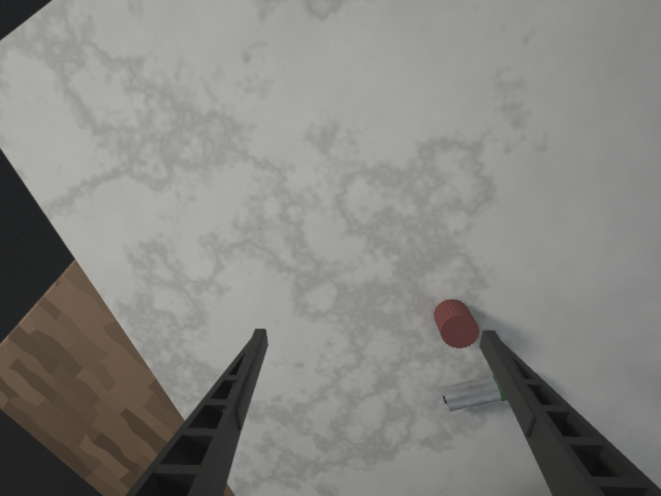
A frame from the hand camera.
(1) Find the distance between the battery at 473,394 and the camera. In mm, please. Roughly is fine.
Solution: about 196 millimetres
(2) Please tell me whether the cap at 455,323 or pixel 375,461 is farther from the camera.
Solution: pixel 375,461
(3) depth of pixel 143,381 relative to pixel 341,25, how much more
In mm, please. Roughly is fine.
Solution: about 75 millimetres
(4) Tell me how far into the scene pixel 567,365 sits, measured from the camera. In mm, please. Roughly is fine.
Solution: about 198 millimetres
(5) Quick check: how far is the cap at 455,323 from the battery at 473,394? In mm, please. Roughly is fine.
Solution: about 52 millimetres
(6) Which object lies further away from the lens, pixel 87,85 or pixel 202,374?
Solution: pixel 202,374
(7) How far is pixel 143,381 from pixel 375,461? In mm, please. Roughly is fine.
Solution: about 174 millimetres
